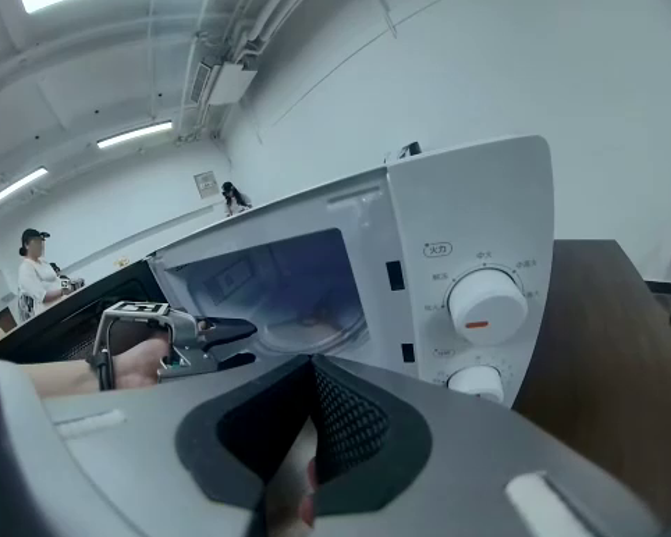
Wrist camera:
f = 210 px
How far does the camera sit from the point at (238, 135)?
341.9 centimeters
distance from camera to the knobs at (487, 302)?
9.1 centimeters
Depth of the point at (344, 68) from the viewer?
156.6 centimeters
